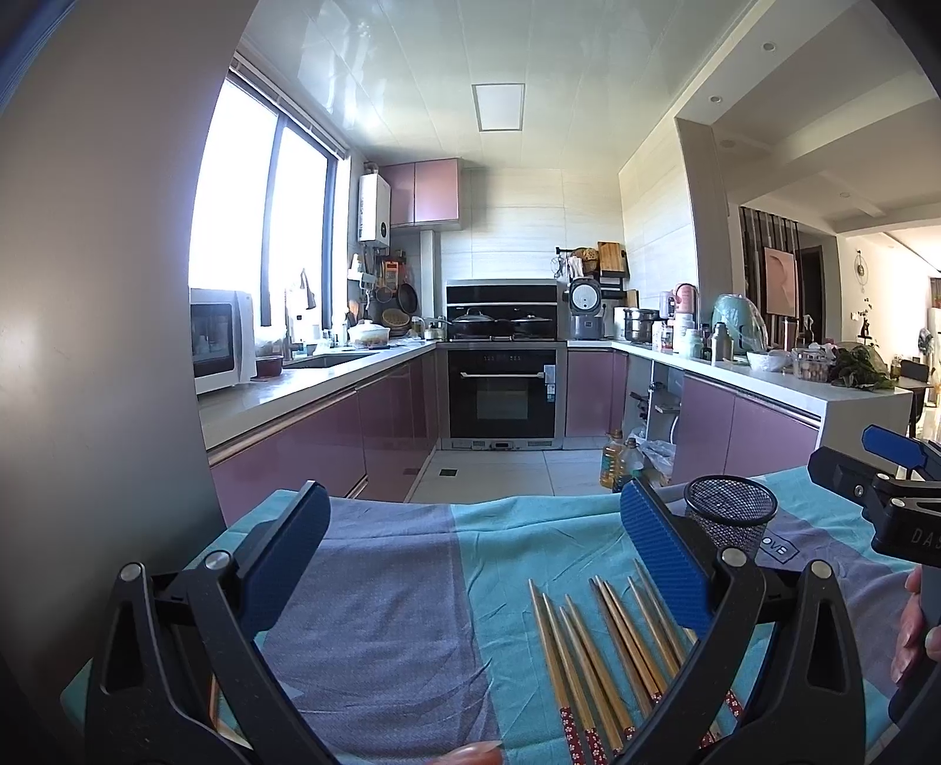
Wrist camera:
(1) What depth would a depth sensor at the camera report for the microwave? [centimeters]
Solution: roughly 71cm
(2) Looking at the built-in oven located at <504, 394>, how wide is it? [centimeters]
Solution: roughly 84cm
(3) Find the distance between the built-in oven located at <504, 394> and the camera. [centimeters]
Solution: roughly 256cm
